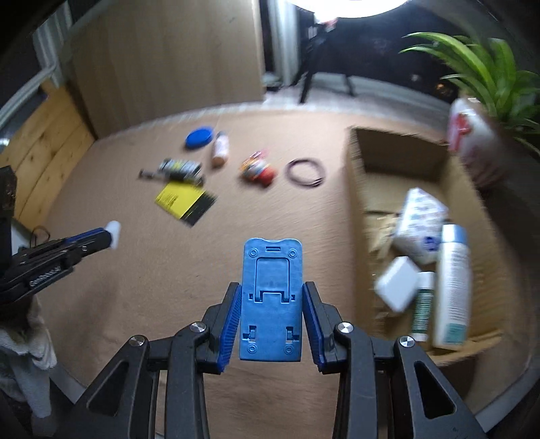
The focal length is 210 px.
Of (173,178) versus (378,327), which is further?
(173,178)

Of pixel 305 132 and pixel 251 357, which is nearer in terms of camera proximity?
pixel 251 357

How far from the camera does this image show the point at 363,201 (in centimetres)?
16.7

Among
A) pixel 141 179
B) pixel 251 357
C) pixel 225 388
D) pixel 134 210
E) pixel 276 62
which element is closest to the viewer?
pixel 251 357

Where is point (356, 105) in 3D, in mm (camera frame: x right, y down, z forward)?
(187, -284, 368)

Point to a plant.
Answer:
[482, 68]

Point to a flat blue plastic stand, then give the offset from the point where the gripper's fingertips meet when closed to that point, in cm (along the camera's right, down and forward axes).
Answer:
(271, 300), offset (-0.1, 0.3, -0.9)

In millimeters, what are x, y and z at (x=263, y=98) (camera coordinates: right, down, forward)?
(-18, -296, 384)

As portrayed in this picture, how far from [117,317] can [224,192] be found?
21.9 cm

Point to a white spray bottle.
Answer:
(452,287)

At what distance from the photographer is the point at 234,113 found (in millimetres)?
368

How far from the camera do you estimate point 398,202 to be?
0.754ft

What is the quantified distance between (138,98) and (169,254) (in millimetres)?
452

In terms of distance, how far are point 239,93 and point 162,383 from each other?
51.8 centimetres

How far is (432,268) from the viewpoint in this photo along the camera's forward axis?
0.601ft

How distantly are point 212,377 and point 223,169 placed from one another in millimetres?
267

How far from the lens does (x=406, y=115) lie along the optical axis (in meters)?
0.35

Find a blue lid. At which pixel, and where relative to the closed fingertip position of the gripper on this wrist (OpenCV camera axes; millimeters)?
(199, 136), offset (-127, -208, 192)

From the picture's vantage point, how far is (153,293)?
20.8cm

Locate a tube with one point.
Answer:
(421, 307)

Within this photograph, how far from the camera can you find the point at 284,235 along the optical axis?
0.23m

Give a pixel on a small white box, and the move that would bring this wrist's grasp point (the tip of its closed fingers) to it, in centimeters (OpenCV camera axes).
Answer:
(398, 283), offset (11.3, 0.8, 2.9)

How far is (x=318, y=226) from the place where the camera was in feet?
0.76
